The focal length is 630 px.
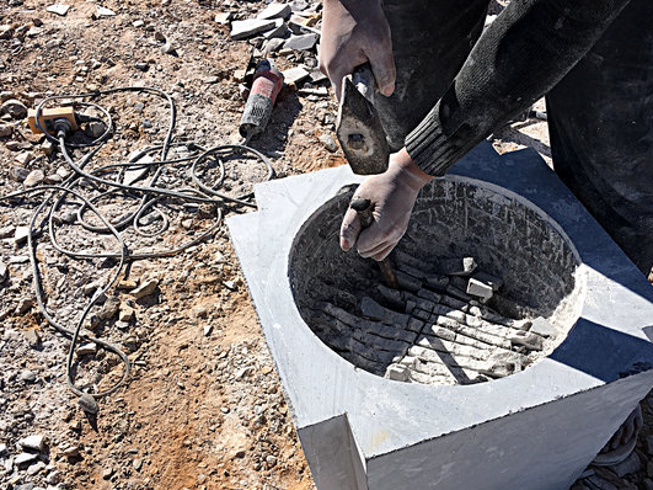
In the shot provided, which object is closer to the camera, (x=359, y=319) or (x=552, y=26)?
(x=552, y=26)

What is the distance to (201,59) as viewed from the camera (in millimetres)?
5084

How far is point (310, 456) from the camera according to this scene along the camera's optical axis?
1.94m

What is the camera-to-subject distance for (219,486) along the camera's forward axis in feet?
9.05

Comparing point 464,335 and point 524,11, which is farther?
point 464,335

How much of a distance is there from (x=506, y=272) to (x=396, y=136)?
86 centimetres

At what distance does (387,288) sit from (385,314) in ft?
0.44

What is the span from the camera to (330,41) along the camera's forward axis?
208 centimetres

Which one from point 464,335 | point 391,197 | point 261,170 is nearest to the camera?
point 391,197

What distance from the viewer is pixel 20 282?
367 centimetres

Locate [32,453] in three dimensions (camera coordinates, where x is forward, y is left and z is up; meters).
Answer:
(2.92, 1.33, -0.95)

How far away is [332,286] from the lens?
266 centimetres

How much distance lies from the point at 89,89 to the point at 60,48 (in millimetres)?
663

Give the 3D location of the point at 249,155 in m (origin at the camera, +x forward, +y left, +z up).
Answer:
(4.34, 0.52, 0.60)

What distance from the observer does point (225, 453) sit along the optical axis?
113 inches

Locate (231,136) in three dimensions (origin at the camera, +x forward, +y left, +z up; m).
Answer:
(4.50, 0.65, 0.75)

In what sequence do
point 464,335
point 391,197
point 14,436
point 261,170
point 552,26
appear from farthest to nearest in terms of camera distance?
point 261,170 → point 14,436 → point 464,335 → point 391,197 → point 552,26

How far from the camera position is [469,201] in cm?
253

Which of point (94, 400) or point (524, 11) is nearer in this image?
point (524, 11)

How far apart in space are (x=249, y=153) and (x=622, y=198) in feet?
8.59

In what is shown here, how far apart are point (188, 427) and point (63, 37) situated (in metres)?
3.81

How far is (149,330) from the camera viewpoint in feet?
11.1

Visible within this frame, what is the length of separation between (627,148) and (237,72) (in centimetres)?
339
